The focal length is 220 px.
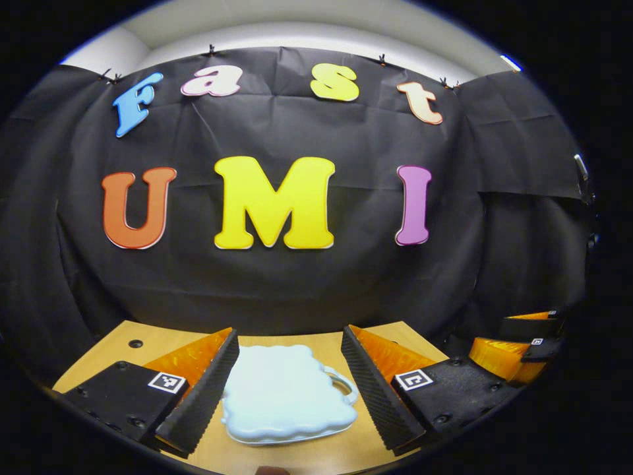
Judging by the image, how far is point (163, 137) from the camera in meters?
0.457

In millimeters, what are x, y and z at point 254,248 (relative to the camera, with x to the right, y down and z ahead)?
(-166, 33, 545)

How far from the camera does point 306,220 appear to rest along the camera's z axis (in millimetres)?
569

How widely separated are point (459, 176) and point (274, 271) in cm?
81.5

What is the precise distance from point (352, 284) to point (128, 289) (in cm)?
74.6

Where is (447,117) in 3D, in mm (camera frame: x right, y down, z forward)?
(581, -574, 618)

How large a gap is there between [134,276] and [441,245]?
1.080m

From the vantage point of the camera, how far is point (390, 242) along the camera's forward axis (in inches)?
25.22

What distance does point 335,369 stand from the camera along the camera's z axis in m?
0.452

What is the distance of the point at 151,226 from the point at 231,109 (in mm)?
475

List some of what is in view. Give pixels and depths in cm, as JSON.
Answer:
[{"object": "wooden table", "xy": [176, 339], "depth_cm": 46.7}]

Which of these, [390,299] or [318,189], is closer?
[318,189]

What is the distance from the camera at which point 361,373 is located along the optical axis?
0.290 ft

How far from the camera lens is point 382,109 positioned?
0.607m

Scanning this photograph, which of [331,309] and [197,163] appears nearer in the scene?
[197,163]

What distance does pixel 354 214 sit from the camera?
1.975 feet

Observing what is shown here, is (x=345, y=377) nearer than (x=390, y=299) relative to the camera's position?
Yes

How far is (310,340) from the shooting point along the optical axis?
23.20 inches
